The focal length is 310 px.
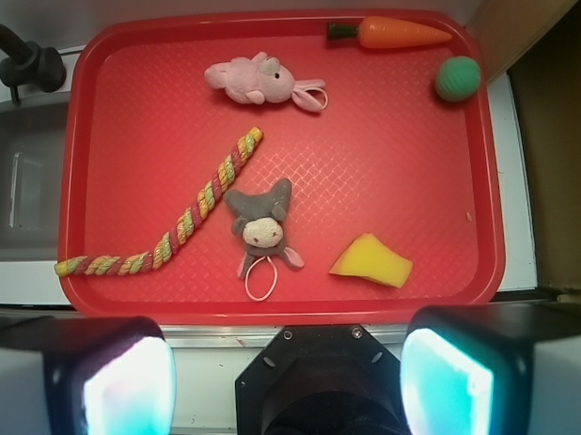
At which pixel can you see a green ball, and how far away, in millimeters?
(457,76), 295 millimeters

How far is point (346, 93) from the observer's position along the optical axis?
32.0cm

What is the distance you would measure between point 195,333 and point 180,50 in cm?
29.9

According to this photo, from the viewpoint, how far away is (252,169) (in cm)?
30.9

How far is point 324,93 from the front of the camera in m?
0.314

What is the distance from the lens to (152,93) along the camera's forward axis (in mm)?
322

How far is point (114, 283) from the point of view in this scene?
0.300 meters

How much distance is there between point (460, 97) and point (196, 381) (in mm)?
384

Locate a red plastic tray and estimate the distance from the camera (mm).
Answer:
[97, 135], 317 mm

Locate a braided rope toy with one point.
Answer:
[181, 221]

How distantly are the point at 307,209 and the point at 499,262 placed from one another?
0.189 metres

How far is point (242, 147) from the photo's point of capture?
11.80 inches

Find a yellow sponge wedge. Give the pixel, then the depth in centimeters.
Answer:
(373, 262), 27.5 centimeters

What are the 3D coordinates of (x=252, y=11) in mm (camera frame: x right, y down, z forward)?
(-40, -217, 318)

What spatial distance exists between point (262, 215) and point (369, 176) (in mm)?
116

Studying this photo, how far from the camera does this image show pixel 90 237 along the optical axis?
305mm

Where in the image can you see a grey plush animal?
(263, 225)

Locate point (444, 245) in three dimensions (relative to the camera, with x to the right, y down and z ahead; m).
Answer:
(0.150, 0.027, 0.303)

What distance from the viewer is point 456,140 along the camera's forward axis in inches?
12.46

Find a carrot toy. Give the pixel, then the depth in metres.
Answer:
(399, 33), 0.310 metres
